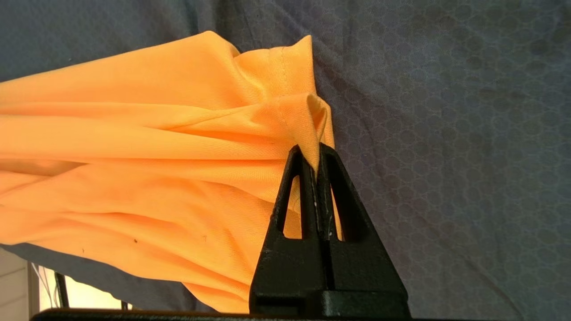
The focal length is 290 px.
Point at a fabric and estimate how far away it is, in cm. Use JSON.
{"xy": [153, 130], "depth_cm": 16.0}
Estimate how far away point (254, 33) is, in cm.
16.4
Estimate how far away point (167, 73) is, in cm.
16.0
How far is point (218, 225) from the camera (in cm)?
16.9
